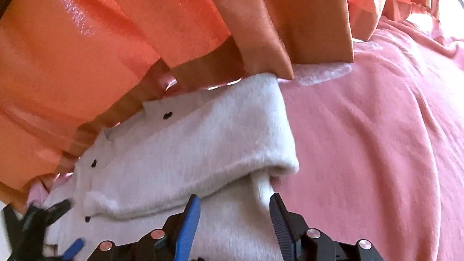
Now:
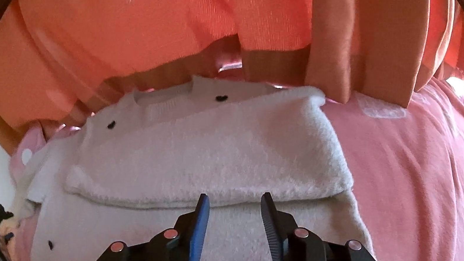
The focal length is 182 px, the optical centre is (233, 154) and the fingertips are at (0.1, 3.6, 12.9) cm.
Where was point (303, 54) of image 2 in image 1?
[225, 50]
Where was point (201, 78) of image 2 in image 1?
[149, 102]
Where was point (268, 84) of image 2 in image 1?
[203, 89]
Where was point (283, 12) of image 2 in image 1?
[187, 22]
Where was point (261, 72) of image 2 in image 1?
[194, 80]
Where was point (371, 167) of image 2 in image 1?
[307, 137]
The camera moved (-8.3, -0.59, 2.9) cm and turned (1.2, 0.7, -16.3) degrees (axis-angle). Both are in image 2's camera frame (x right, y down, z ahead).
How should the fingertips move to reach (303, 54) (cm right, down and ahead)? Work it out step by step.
Match in image 1: (225, 50)
Lens distortion: too large to triangulate
Depth ~ 23.6 cm
Right of the camera ~ 10.8 cm
Down from the camera ~ -15.6 cm
Offset = (right, down, depth) - fingertips = (10.8, -15.6, 23.6) - (0.1, 3.6, 12.9) = (10.7, -19.2, 10.7) cm
Between the fingers? no
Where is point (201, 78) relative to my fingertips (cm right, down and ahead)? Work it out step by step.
Match in image 1: (149, 102)
Lens distortion: too large to triangulate
Depth ~ 31.4 cm
Right of the camera ~ -6.0 cm
Down from the camera ~ -14.3 cm
Offset = (right, down, depth) - fingertips = (-6.0, -14.3, 31.4) - (0.1, 3.6, 12.9) = (-6.1, -17.9, 18.5) cm
Between the fingers? no
